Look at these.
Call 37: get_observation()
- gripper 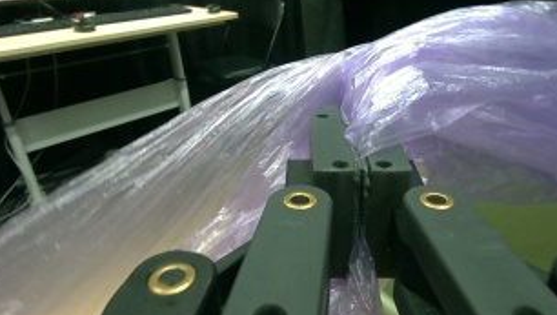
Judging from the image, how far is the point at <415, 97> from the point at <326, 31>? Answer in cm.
140.4
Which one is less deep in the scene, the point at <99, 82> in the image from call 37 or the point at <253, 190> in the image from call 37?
point at <253, 190> in the image from call 37
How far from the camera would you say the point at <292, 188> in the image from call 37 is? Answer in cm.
7.8
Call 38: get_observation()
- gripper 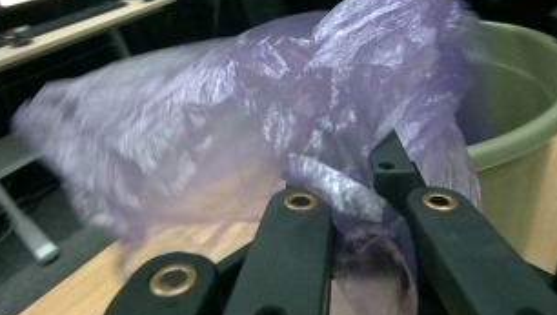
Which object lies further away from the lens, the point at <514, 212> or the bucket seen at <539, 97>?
bucket seen at <539, 97>
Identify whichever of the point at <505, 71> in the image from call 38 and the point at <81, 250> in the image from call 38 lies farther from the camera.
point at <81, 250> in the image from call 38
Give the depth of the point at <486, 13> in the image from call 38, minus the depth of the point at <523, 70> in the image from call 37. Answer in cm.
88.5
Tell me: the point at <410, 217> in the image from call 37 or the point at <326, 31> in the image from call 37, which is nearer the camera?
point at <410, 217> in the image from call 37
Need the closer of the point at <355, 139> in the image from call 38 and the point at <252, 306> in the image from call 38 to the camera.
point at <252, 306> in the image from call 38
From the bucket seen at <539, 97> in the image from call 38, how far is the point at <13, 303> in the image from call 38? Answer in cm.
171.3
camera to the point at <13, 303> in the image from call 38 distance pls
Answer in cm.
146.6
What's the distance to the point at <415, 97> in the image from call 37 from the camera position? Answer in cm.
10.6
